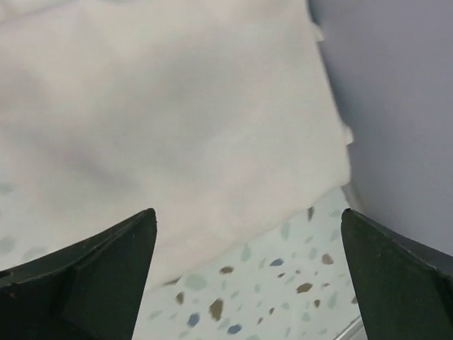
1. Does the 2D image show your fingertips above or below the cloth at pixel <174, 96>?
Below.
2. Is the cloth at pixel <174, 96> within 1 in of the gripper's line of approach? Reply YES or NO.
NO.
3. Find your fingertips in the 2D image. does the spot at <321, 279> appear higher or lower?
Lower.
